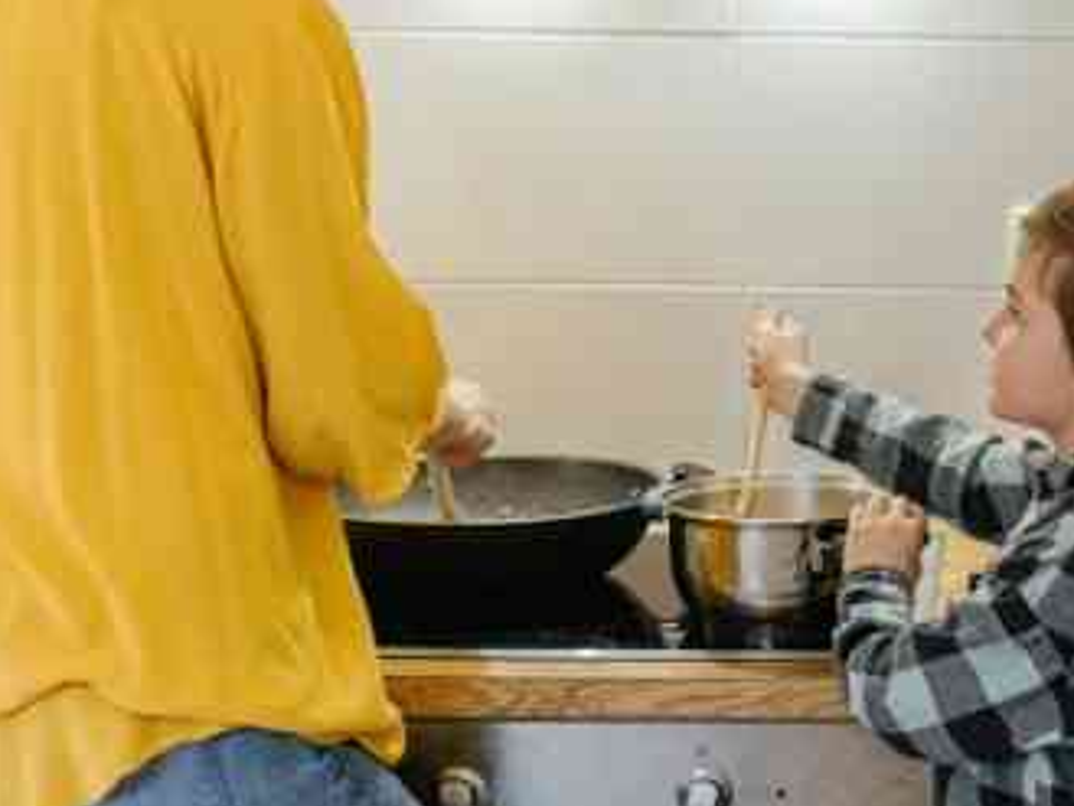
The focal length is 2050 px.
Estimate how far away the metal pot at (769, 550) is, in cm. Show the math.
Edges: (661, 519), (848, 519)
True span ≈ 14.4 cm
Span in the image = 848 − 661 = 187 px
Depth = focal length × true span / span in the image = 2050 × 14.4 / 187 = 157.9 cm
